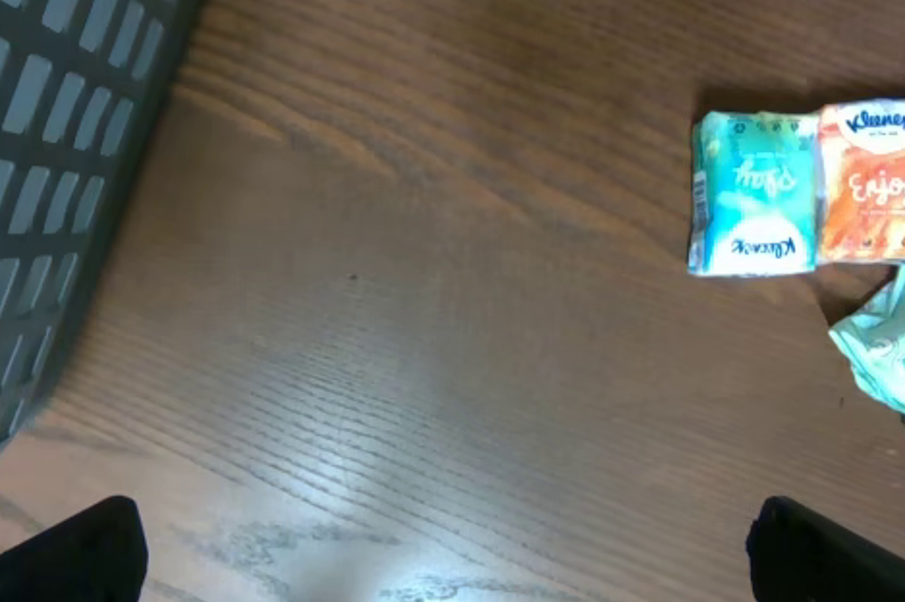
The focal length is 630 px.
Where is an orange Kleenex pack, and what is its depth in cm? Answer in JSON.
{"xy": [875, 132], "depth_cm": 28.1}
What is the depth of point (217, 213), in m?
0.325
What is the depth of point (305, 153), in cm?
32.1
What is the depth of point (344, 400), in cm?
33.2
